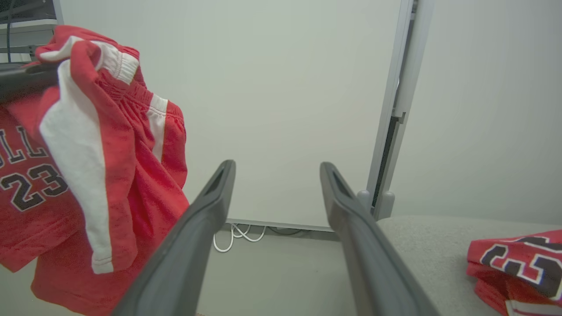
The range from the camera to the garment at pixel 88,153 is 0.133 meters.
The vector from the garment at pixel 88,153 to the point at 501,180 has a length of 0.960 meters.
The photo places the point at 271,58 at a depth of 0.586 meters.
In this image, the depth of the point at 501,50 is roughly 0.508 meters.
